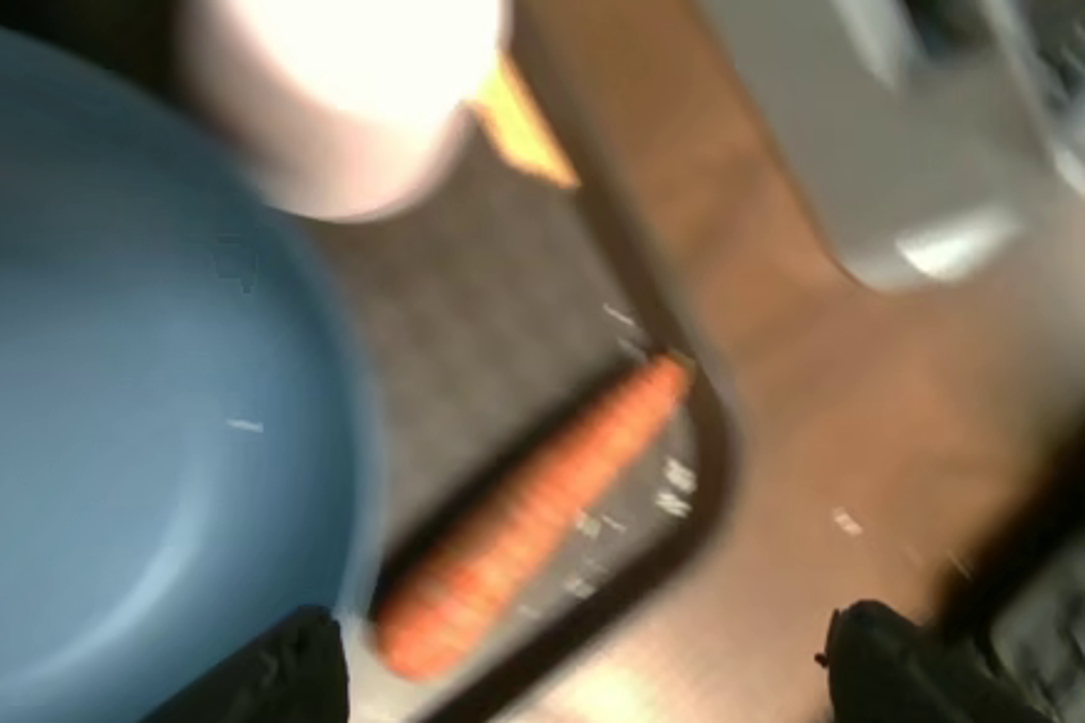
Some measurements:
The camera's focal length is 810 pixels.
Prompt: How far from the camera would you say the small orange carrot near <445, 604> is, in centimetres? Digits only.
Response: 22.7

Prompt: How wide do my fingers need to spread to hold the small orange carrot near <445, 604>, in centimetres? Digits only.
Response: 2.4

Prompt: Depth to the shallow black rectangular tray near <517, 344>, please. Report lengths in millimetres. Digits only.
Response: 261

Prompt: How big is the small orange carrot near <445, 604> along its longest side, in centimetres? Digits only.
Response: 13.4

